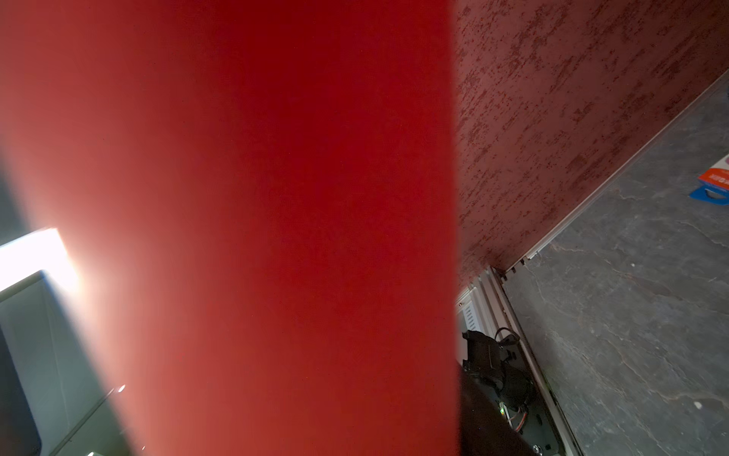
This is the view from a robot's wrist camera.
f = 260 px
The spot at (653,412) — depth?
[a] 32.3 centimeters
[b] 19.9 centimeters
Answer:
a
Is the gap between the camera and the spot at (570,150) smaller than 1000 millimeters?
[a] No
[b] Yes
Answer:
b
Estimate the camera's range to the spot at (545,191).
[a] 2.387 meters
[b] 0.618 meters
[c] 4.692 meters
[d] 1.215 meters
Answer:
b
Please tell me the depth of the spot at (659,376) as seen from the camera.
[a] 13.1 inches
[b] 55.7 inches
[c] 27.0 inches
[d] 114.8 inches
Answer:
a
